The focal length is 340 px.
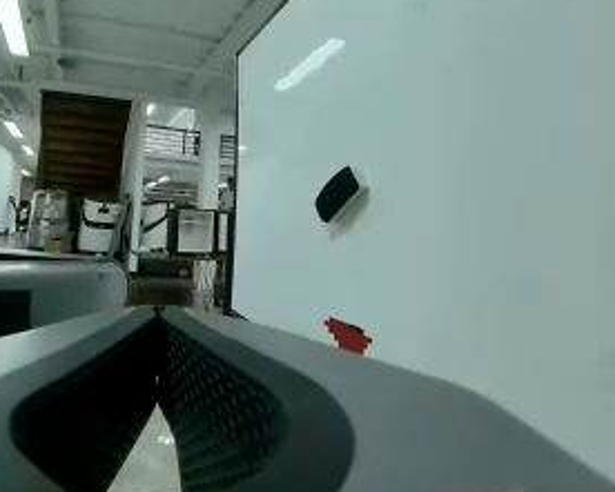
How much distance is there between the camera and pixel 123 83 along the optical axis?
3007mm

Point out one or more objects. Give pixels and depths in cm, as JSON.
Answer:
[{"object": "eraser", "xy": [339, 194], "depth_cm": 60.5}]

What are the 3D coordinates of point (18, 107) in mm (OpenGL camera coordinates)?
(-3222, 1482, -2642)

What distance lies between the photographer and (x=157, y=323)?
101mm

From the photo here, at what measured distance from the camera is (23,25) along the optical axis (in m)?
1.32

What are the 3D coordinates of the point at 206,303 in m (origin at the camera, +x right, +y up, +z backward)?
(-0.954, -0.596, -3.290)

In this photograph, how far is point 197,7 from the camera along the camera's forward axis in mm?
2029

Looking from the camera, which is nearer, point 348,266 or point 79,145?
point 348,266

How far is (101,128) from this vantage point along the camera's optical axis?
3395 mm

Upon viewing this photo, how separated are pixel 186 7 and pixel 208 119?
4.300 ft

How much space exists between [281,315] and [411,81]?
53.2 cm

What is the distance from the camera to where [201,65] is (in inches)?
113.44

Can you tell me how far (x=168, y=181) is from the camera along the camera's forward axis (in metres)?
3.33

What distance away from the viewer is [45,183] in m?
3.30

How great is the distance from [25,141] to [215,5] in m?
3.00

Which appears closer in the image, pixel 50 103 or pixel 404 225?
pixel 404 225

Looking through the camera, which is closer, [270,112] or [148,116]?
[270,112]

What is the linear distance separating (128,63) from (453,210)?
327.0 centimetres
